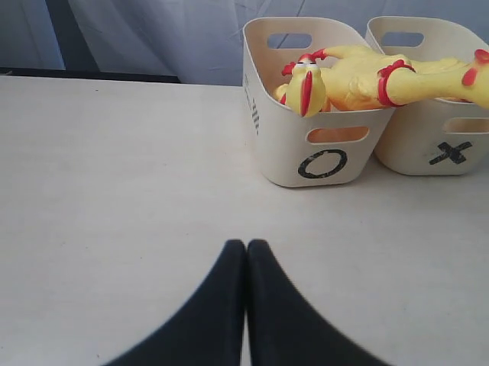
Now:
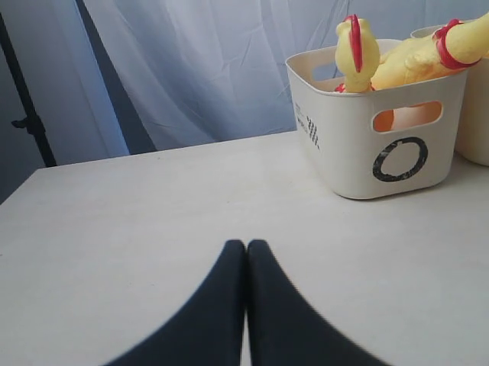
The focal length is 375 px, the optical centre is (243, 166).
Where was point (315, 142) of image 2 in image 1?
[255, 125]
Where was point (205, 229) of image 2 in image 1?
[140, 194]
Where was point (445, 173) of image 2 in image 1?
[356, 175]
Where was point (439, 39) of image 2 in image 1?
[383, 77]
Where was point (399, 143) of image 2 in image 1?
[325, 152]
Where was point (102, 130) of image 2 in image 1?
[29, 20]
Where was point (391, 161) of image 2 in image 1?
[315, 164]
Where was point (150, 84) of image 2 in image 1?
out of view
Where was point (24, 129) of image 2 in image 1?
out of view
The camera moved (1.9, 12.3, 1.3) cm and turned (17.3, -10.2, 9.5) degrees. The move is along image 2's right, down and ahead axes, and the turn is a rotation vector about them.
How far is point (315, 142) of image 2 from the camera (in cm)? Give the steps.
Match in image 1: (255, 125)
Lens distortion: small
Without the rotation = (255, 125) rotated by (-17.3, 10.2, -9.5) degrees = (326, 232)
Shift in y = 232 - 142 = 90 px
Pixels from centre = 232 - 166 = 66 px
Depth = (focal length * move down - pixels from centre * move ahead) / shift = (375 * 12.3 - 66 * 1.3) / 90 = (4612.5 - 85.8) / 90 = 4526.7 / 90 = 50.3 cm
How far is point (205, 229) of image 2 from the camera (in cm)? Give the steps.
Match in image 1: (140, 194)
Lens distortion: small
Without the rotation = (140, 194) rotated by (-17.3, 10.2, -9.5) degrees = (220, 323)
Shift in y = 323 - 229 = 94 px
Pixels from centre = 323 - 166 = 157 px
Depth = (focal length * move down - pixels from centre * move ahead) / shift = (375 * 12.3 - 157 * 1.3) / 94 = (4612.5 - 204.1) / 94 = 4408.4 / 94 = 46.9 cm
